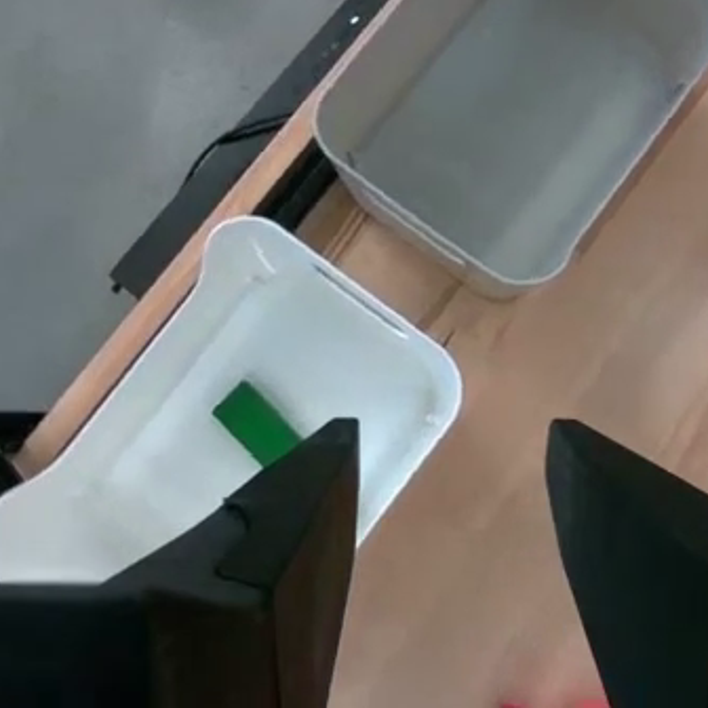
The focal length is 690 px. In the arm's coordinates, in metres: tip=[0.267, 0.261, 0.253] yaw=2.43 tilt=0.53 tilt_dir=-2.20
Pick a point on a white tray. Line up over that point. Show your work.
White tray: at (355, 329)
Where the gripper would land: (447, 458)
Gap right in the picture: about -0.049 m
Gap up in the picture: about 0.070 m
Picture right, in the arm's axes = (cos(yaw), sin(yaw)) = (cos(2.43), sin(2.43)) = (-0.757, 0.653)
Picture up, in the arm's axes = (-sin(yaw), cos(yaw)) = (-0.653, -0.757)
Move = gap right * picture right + gap up * picture up = -0.049 * (-0.757, 0.653) + 0.070 * (-0.653, -0.757) = (-0.009, -0.085) m
Target = tip + move = (0.267, 0.261) + (-0.009, -0.085) = (0.258, 0.176) m
Distance to move = sqrt((-0.009)^2 + (-0.085)^2) = 0.085 m
Lined up to begin with (within 0.02 m)? 0.085 >= 0.02, so no
